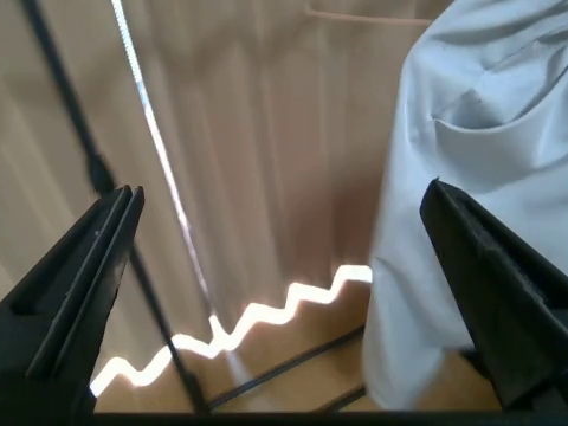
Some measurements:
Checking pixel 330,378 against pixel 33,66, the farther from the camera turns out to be pixel 330,378.
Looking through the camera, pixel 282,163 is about 32.2 inches away.
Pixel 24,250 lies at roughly 26.6 inches from the camera.
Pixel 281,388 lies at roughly 38.5 inches from the camera.
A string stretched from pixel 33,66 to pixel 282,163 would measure 18.7 inches.
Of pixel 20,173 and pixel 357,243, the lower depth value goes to pixel 20,173.
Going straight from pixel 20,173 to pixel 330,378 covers 33.1 inches.
